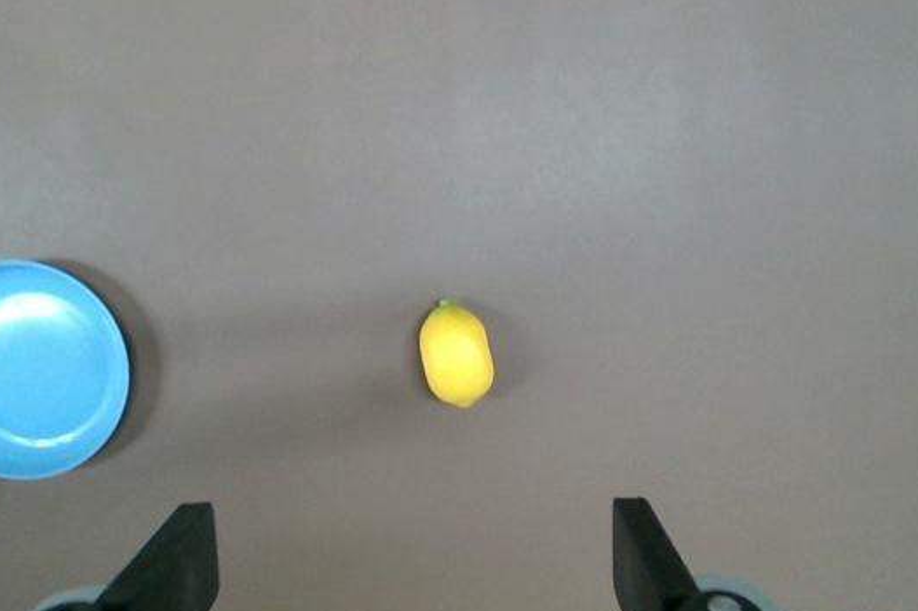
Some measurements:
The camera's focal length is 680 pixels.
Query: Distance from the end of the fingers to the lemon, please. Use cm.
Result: 38.5
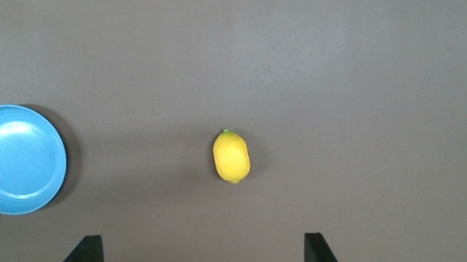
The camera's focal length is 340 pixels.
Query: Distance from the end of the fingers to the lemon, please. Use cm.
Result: 39.1
